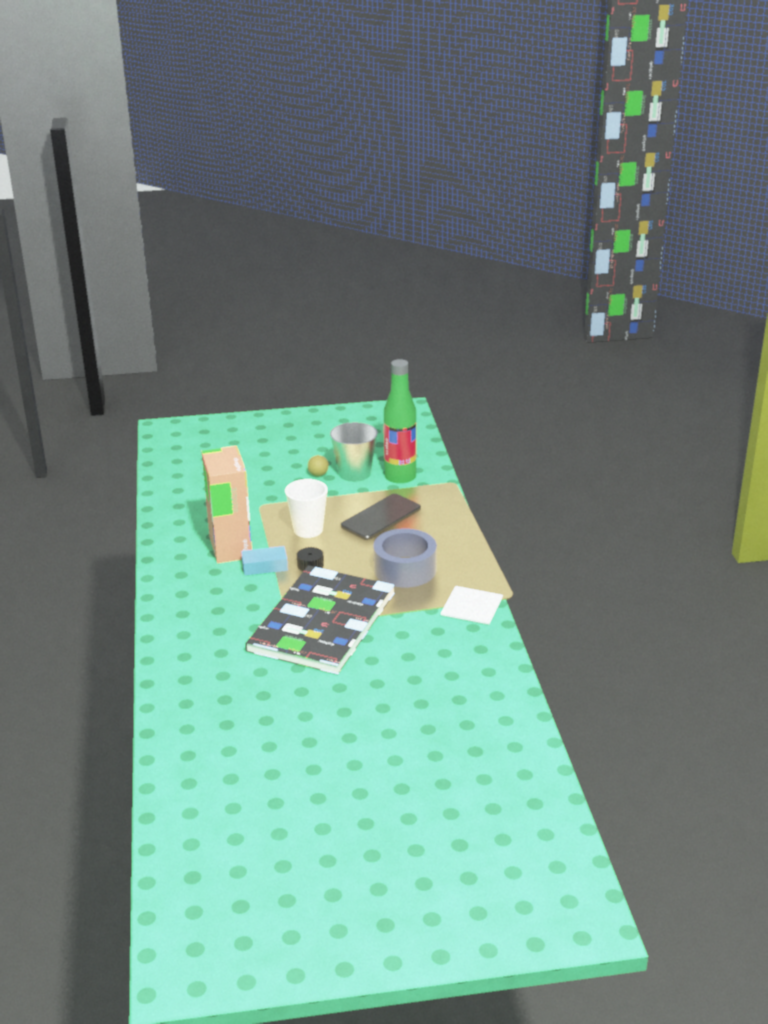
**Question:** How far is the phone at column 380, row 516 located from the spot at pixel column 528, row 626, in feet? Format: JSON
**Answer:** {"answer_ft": 3.8}

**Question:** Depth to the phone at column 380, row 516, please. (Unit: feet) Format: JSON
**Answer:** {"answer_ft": 7.7}

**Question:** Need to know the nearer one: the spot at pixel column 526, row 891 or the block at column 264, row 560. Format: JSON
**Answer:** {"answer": "spot at pixel column 526, row 891"}

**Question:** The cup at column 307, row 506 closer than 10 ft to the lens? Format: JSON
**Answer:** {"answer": true}

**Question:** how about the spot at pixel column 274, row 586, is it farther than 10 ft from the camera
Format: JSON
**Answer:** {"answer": false}

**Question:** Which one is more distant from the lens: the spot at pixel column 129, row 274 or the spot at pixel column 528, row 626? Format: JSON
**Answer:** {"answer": "spot at pixel column 129, row 274"}

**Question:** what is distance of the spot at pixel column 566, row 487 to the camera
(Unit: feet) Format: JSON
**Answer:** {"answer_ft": 13.0}

